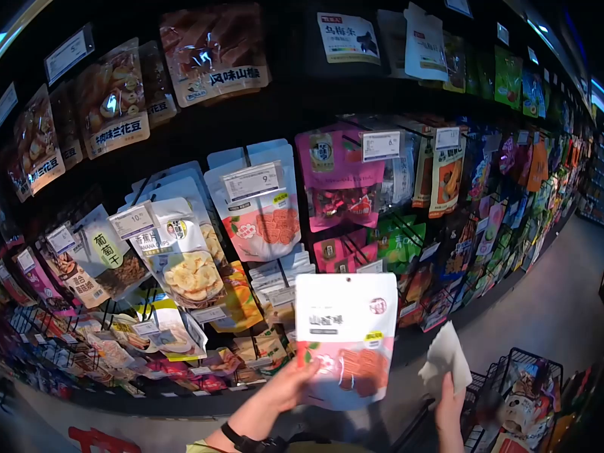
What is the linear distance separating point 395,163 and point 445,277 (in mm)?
539

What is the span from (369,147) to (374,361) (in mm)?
326

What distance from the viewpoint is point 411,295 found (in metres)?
1.03

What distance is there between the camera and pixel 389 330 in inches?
13.17

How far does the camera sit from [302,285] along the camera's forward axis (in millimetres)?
360

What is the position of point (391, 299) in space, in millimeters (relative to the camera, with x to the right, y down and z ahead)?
(146, 118, 346)

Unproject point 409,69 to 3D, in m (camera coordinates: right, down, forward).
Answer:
(0.178, -0.256, 0.286)

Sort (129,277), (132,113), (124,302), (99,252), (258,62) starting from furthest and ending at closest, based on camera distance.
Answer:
(124,302)
(129,277)
(99,252)
(258,62)
(132,113)

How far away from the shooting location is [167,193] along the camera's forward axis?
1.178ft

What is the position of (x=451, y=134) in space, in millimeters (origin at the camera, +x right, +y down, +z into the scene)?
(266, -163, 327)

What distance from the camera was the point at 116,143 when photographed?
0.765 ft

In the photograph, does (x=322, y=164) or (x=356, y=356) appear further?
(x=322, y=164)

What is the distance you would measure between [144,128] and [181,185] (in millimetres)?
135

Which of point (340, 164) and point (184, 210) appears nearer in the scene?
point (184, 210)

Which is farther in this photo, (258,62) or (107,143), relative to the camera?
(258,62)

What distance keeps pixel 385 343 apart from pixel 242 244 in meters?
0.34

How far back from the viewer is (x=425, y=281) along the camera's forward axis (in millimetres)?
1023

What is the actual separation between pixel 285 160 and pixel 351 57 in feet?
0.76

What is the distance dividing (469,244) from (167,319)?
3.262ft

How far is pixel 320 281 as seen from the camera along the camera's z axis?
36.2cm

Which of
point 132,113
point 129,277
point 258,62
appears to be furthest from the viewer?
point 129,277

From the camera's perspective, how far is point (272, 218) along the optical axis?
1.513 feet

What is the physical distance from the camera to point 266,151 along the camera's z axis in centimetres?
42.1
